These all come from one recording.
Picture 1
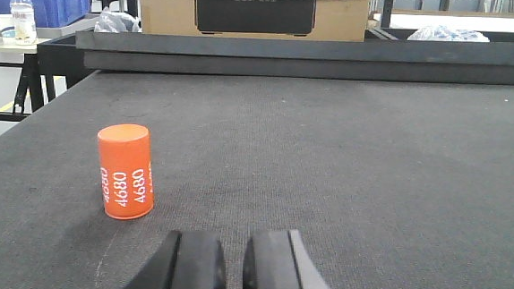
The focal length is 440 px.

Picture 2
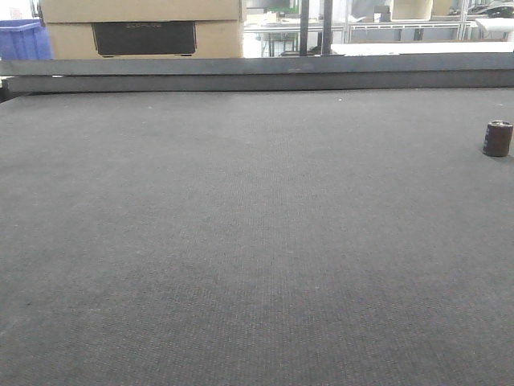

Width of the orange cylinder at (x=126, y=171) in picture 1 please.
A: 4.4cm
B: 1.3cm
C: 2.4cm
A
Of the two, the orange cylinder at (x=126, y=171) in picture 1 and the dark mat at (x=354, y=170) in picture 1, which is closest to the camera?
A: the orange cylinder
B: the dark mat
A
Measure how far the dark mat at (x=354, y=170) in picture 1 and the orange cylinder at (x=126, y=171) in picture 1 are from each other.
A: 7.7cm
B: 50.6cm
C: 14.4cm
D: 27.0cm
D
